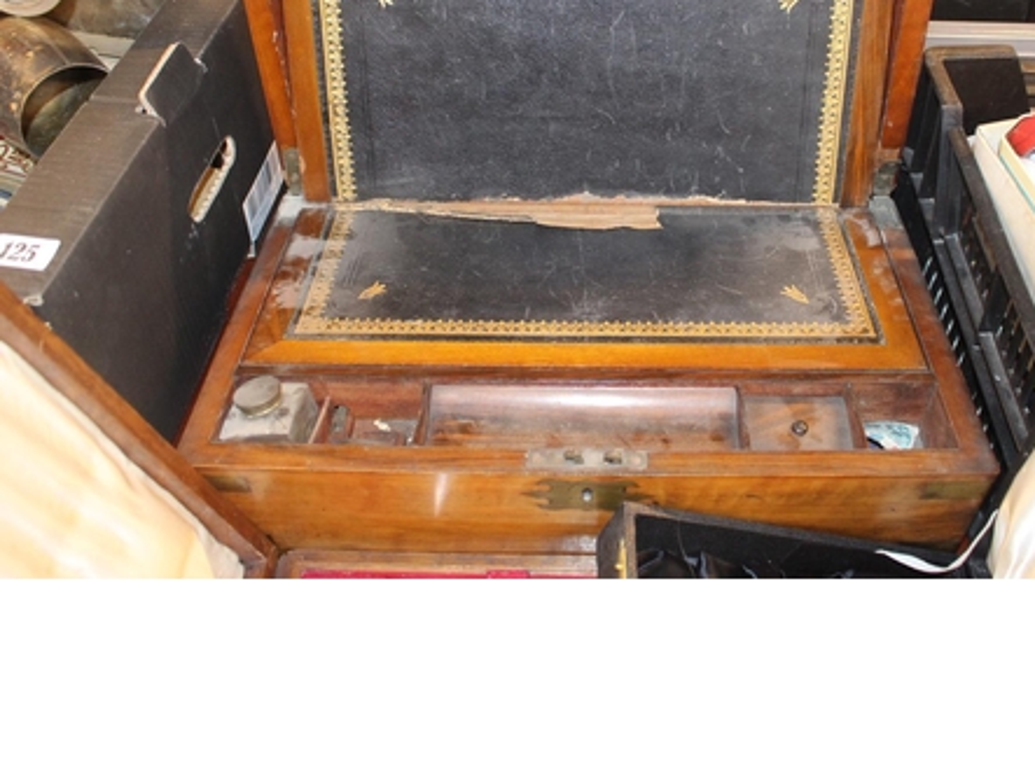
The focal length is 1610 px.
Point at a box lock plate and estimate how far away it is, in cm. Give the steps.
Pixel: (585, 496)
Edges: (529, 493), (645, 498)
Apparent span = sqrt((645 - 529)**2 + (498 - 493)**2) = 116 px
Real span ~ 5.8 cm
Distance = focal length * real span / apparent span = 1610 * 5.8 / 116 = 80.5 cm
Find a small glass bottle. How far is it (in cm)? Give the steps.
Pixel: (269, 412)
Edges: (225, 419), (318, 407)
Apparent span = sqrt((318 - 225)**2 + (419 - 407)**2) = 94 px
Real span ~ 4.7 cm
Distance = focal length * real span / apparent span = 1610 * 4.7 / 94 = 80.5 cm
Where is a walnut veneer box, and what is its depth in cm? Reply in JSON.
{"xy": [587, 171], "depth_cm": 91.3}
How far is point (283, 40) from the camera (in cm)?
88.4
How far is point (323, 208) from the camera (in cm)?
93.1
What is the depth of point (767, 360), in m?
0.837
